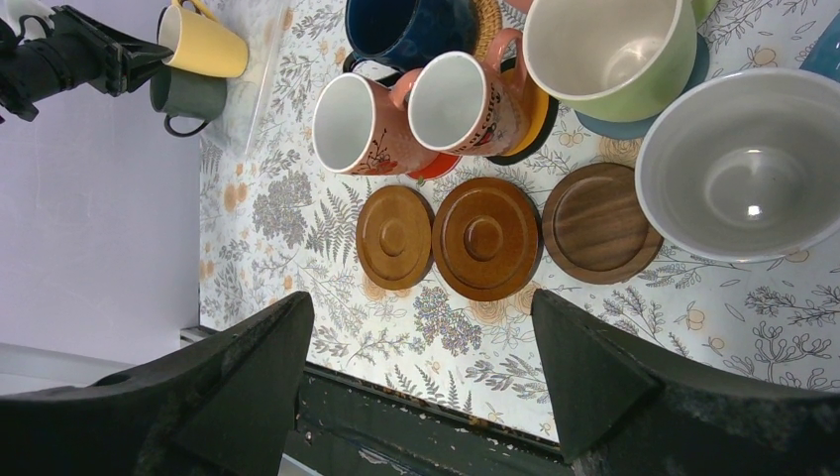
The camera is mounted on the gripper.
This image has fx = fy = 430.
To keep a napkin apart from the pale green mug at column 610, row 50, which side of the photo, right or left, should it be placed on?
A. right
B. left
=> B
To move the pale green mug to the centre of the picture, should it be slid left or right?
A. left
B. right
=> A
